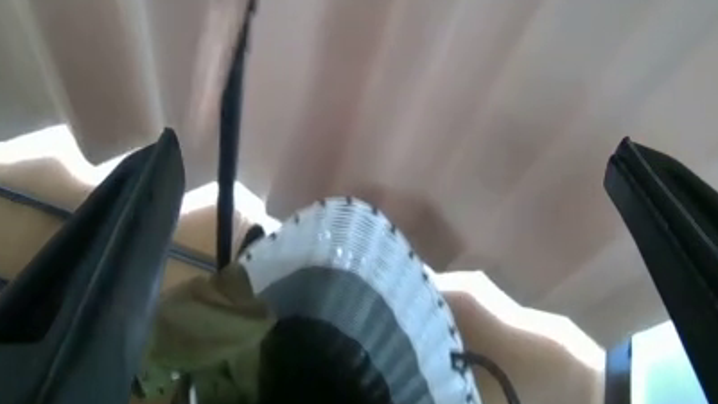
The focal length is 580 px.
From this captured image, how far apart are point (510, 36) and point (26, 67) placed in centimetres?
77.4

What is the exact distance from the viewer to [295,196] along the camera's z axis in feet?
3.701

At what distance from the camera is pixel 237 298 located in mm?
617

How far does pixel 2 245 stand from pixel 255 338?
0.677 meters

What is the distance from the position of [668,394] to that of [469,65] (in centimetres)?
73.6

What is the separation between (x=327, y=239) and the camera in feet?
2.650

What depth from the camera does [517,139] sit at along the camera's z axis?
0.873 metres

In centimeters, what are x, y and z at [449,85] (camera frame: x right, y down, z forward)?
(12.7, -16.4, 81.7)

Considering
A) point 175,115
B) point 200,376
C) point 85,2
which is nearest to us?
point 200,376

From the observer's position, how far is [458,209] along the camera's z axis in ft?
3.454

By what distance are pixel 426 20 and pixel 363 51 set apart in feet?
0.339

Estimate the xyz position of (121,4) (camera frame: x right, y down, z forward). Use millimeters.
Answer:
(-325, -270, 784)

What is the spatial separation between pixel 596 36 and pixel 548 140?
197 mm

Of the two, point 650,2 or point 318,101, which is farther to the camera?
point 318,101

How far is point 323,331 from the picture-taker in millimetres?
949

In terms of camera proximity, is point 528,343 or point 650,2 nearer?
point 650,2

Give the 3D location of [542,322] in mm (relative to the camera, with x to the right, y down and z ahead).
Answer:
(376, 246, 1198)

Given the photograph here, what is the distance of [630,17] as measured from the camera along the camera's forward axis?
25.75 inches

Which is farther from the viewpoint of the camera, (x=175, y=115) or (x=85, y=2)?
(x=175, y=115)

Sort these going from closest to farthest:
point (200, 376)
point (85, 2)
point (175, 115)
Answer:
1. point (200, 376)
2. point (85, 2)
3. point (175, 115)

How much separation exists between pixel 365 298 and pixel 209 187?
17.42 inches

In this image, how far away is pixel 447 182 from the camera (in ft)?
3.303

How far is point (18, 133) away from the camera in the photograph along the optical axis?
1.092 m
